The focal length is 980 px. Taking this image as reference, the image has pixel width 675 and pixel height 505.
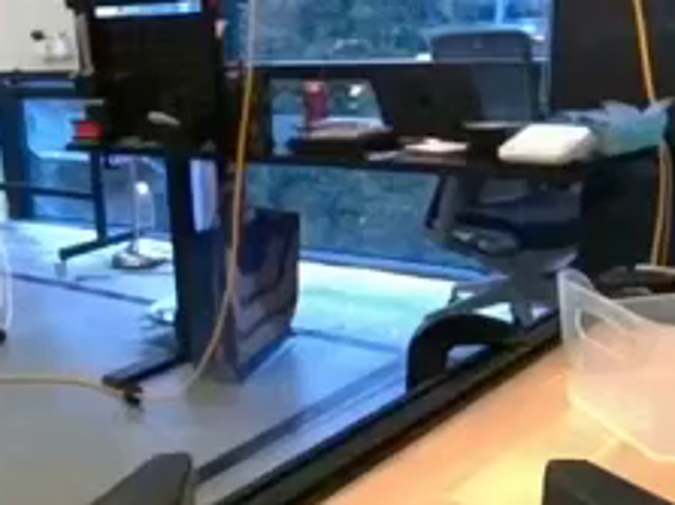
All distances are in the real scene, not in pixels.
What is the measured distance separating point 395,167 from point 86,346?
4.808 feet

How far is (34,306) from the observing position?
146.41 inches

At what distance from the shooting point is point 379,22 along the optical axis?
3666mm

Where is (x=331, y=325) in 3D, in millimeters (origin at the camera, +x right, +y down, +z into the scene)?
(-29, 263, 3488)

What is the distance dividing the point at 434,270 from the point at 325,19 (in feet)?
3.36

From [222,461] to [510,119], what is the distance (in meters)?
1.11

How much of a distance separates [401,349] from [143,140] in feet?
3.72

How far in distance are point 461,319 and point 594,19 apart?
212.6cm

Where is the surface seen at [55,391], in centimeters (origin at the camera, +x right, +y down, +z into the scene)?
(-85.9, 42.4, 290.1)

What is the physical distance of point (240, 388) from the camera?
2.93 metres

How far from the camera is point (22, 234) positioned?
4578mm

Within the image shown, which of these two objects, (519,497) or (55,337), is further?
(55,337)

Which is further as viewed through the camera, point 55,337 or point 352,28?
point 352,28

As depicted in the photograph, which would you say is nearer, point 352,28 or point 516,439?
point 516,439

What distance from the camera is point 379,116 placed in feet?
9.08

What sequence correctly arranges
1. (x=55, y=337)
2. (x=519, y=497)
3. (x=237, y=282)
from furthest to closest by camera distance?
(x=55, y=337) → (x=237, y=282) → (x=519, y=497)

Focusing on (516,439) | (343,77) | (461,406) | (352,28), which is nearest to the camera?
(516,439)

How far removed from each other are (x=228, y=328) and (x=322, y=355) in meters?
0.35

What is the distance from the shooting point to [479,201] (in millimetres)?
3230

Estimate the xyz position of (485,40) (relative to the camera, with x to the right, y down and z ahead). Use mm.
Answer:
(432, -623, 3024)

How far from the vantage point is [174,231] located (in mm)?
3054

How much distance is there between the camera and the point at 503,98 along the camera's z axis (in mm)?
2512

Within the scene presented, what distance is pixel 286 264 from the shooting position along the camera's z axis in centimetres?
328.1
